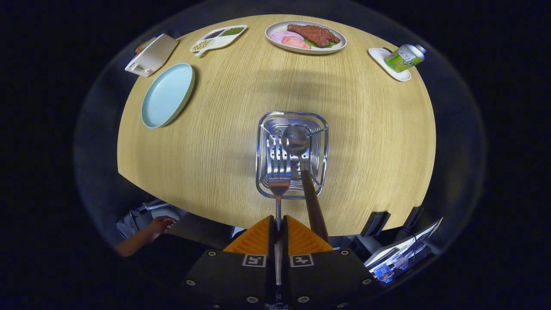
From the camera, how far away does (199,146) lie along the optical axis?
263 mm

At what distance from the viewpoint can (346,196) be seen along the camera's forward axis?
250mm

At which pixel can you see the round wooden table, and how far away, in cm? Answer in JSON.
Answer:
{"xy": [366, 142], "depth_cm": 23.3}

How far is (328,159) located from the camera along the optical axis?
0.243 m

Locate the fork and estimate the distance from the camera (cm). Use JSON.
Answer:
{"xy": [279, 186], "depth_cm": 15.0}

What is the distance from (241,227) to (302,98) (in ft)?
1.108

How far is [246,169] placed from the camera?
25.9cm

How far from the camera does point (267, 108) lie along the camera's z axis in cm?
24.1

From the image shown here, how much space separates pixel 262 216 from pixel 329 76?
0.359m

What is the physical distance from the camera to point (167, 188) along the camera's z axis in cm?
29.5

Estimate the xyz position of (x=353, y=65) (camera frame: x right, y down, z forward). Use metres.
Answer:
(0.166, -0.247, 0.212)

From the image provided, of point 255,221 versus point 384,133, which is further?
point 255,221

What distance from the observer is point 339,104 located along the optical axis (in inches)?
9.04

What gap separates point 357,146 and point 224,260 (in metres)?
0.271

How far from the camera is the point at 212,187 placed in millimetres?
275

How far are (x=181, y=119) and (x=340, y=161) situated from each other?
1.174 ft

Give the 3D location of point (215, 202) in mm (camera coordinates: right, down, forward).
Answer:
(-143, 108, 281)

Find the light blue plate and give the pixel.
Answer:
(167,95)

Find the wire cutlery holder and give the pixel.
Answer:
(292, 154)

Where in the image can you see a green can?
(405, 57)

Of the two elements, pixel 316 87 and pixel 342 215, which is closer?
pixel 316 87
